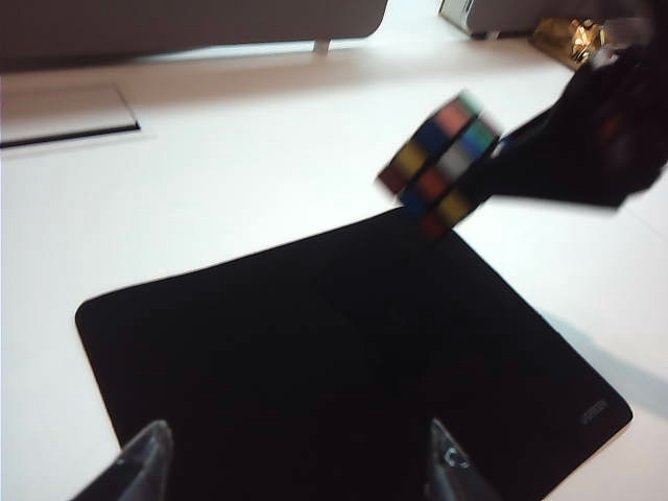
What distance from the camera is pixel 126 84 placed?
571 mm

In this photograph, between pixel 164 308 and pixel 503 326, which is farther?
pixel 503 326

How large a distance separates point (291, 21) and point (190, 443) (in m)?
0.574

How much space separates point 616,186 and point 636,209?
49.6 cm

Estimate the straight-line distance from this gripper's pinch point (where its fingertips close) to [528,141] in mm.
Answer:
207

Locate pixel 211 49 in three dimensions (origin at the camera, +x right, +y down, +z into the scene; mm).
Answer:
(-187, -287, 676)

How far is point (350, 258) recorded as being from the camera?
452mm

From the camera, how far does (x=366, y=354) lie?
0.383 meters

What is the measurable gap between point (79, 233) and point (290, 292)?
0.612 feet

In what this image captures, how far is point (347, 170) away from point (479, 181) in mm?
293

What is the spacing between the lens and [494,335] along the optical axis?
426 millimetres

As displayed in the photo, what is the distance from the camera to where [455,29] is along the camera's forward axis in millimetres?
953

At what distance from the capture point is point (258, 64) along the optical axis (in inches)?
26.69

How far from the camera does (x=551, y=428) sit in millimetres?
373

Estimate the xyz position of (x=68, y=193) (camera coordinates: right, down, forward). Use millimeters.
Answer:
(-250, -53, 434)

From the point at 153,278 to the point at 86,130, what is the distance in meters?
0.214

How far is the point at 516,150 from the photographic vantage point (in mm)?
252

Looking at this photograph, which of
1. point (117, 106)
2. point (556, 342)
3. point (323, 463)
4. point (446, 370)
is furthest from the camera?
point (117, 106)

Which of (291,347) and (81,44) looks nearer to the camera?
(291,347)

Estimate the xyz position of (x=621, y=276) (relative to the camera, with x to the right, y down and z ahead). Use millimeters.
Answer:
(310, 27, 531)

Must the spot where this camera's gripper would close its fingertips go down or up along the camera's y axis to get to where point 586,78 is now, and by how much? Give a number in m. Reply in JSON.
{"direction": "up", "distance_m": 0.114}

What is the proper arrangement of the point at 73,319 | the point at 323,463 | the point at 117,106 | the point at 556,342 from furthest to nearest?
the point at 117,106, the point at 556,342, the point at 73,319, the point at 323,463

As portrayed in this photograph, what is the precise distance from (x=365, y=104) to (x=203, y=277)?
38.2 cm

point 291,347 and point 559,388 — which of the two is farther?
point 559,388

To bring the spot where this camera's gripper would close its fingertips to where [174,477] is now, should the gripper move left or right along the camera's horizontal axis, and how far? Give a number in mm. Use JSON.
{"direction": "left", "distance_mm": 94}

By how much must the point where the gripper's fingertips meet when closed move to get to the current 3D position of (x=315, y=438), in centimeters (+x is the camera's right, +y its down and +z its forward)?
(-1.0, 9.1, 23.3)

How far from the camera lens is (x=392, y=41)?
84.4cm
